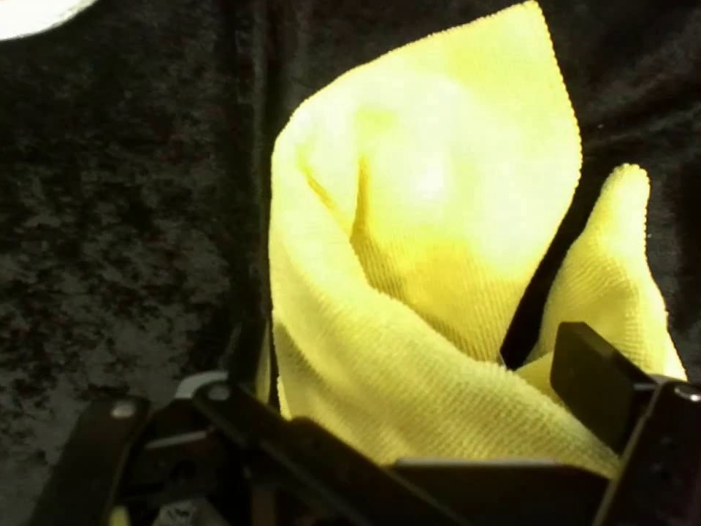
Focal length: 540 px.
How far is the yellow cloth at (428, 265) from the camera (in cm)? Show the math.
True span: about 13.0 cm
Edge pixels: (272, 295), (644, 225)
Span in the image = sqrt((644 - 272)^2 + (295 - 225)^2) = 379 px
Depth = focal length * true span / span in the image = 540 * 13.0 / 379 = 18.5 cm
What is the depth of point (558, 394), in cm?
16.1
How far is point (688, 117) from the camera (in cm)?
19.0
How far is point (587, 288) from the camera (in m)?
0.18
